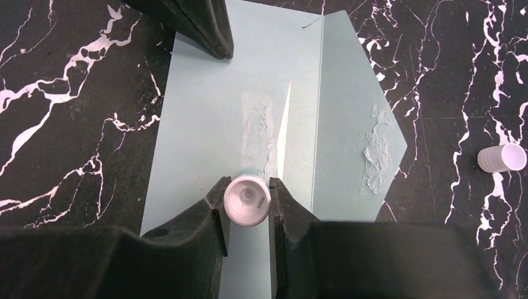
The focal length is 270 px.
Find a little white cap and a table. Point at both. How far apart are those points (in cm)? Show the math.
Little white cap: pixel (501, 157), depth ≈ 19.3 cm
Table: pixel (63, 124), depth ≈ 17.5 cm
Gap across the image ≈ 30.4 cm
Depth gap = 19.3 - 17.5 = 1.8 cm
Distance = sqrt(gap across the image^2 + depth gap^2) = sqrt(30.4^2 + 1.8^2) = 30.5 cm
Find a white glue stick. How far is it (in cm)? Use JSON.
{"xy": [247, 198], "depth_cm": 12.6}
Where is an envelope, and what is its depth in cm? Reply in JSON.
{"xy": [206, 112], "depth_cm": 18.7}
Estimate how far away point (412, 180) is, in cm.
20.1
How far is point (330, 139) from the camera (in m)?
0.195
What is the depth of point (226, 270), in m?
0.172
